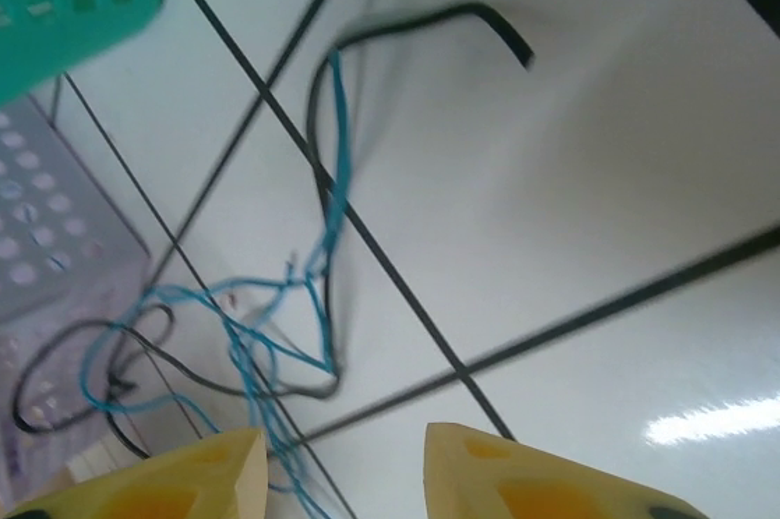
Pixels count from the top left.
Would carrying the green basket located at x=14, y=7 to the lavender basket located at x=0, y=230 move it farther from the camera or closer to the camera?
farther
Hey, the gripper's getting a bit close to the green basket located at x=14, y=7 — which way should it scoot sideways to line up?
left
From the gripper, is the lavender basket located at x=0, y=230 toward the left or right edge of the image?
left
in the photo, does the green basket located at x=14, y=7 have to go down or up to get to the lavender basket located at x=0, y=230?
down
